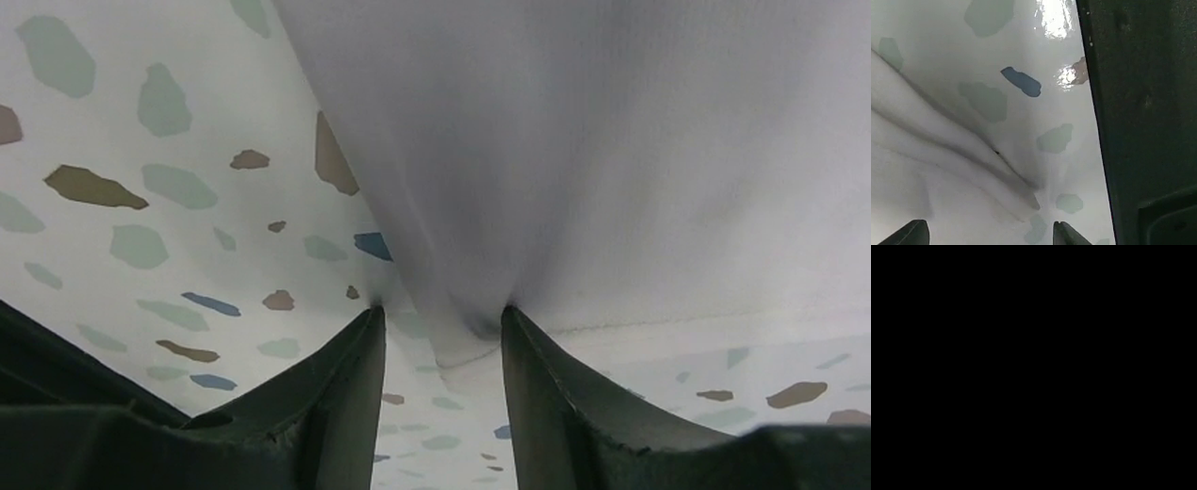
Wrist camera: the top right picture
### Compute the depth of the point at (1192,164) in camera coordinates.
16.0 cm

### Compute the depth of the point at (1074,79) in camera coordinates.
13.5 cm

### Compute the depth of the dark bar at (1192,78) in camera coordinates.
13.9 cm

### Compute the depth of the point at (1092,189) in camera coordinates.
16.1 cm

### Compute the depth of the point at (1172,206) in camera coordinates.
16.7 cm

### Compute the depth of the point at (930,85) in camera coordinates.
12.6 cm

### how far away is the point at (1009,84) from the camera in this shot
13.1 cm

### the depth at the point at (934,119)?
13.1 cm

